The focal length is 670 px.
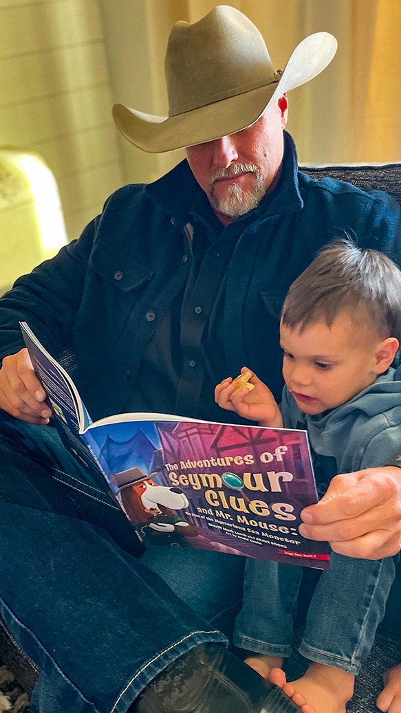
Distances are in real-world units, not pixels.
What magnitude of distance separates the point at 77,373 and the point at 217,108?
518mm

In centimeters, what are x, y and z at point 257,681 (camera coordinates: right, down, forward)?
(6, 37, 74)

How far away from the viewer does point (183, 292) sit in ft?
3.63

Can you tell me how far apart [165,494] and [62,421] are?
0.64 ft

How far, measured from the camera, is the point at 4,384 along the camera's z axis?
102 cm

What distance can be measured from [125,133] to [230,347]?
417mm

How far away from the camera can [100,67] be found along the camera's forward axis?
229 cm

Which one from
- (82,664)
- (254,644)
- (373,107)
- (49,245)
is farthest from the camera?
(49,245)

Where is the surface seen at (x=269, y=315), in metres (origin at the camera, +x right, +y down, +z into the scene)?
(0.10, -0.06, 1.03)

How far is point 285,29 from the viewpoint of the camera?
1660 mm

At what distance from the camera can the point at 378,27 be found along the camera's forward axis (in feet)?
4.93

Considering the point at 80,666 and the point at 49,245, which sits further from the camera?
the point at 49,245

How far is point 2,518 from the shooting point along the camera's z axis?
0.83 metres

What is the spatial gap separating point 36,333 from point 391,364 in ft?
2.04

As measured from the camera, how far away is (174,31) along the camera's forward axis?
1056 millimetres

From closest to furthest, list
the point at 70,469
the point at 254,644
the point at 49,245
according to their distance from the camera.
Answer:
the point at 254,644
the point at 70,469
the point at 49,245

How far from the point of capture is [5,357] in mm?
1070

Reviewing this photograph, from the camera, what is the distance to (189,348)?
1073 mm

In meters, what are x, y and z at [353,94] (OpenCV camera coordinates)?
(0.36, -0.61, 1.61)

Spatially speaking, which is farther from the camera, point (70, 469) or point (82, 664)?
point (70, 469)

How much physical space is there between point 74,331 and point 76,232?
1305 millimetres

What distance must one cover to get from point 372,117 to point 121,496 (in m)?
1.17

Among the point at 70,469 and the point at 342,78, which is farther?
the point at 342,78
